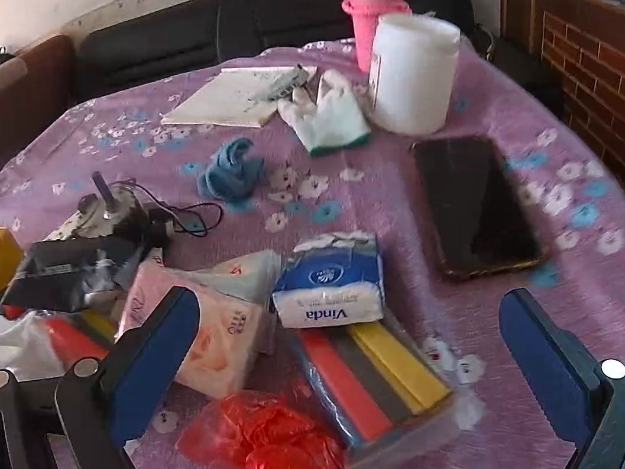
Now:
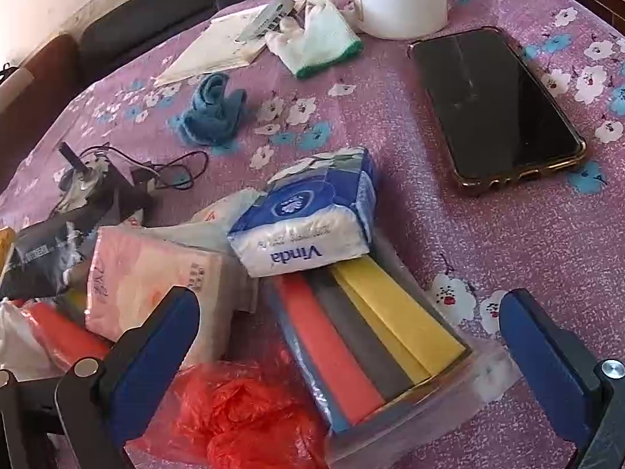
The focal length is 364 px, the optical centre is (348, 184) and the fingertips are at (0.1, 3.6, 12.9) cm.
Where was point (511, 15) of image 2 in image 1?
[501, 127]
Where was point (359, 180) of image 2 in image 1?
[377, 263]
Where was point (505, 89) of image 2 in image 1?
[487, 198]
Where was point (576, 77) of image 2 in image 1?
[547, 192]
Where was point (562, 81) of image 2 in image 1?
[535, 193]
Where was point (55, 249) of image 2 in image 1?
[80, 270]
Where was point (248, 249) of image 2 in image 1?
[287, 305]
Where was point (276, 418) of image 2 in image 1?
[305, 435]
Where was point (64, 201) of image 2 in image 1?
[85, 224]
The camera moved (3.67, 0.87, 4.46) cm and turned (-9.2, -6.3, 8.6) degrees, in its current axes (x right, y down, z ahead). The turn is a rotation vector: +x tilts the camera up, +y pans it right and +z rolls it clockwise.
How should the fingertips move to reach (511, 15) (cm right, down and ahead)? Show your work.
In image 1: (501, 127)
Lens distortion: too large to triangulate
Estimated depth ≈ 25.4 cm
Right of the camera ≈ 13.4 cm
Down from the camera ≈ -13.8 cm
From the fingertips = (right, down, depth) - fingertips = (13.4, -13.8, 25.4) - (0.1, 3.6, 12.9) = (13.3, -17.4, 12.5) cm
If I closed now, would that point be between the fingertips? no
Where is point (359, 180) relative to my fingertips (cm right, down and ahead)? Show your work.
In image 1: (377, 263)
Lens distortion: small
Without the rotation = (377, 263) rotated by (9.2, 6.3, -8.6) degrees = (424, 196)
Shift in x = 424 - 359 = 65 px
Pixels from centre = 424 - 348 = 76 px
Depth = (focal length · move right - pixels from centre · move ahead) / shift = (364 · 3.67 - 76 · 4.46) / 65 = (1335.88 - 338.96) / 65 = 996.92 / 65 = 15.3 cm
Right of the camera = (x - centre x) · depth / focal length = (359 - 348) · 15.3 / 364 = 0.5 cm
Down from the camera = (y - centre y) · depth / focal length = (180 - 184) · 15.3 / 364 = -0.2 cm
From the fingertips = (right, down, depth) - fingertips = (0.5, -0.2, 15.3) - (0.1, 3.6, 12.9) = (0.4, -3.8, 2.4) cm
If I closed now, would that point be between the fingertips? no
